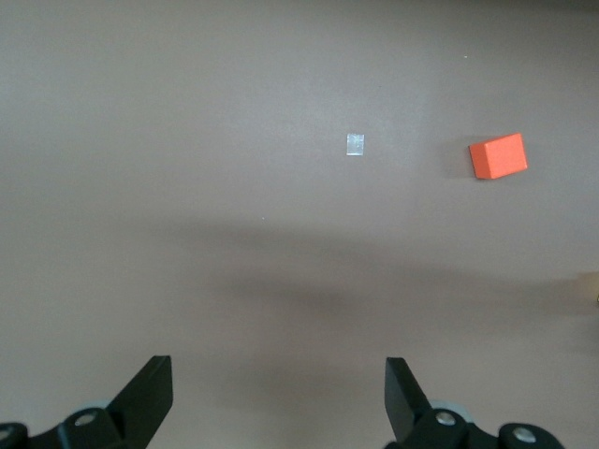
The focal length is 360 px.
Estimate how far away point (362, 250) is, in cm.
54.3
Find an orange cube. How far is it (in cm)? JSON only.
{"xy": [500, 156], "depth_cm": 47.5}
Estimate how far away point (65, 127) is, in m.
0.520
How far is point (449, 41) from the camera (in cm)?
48.9
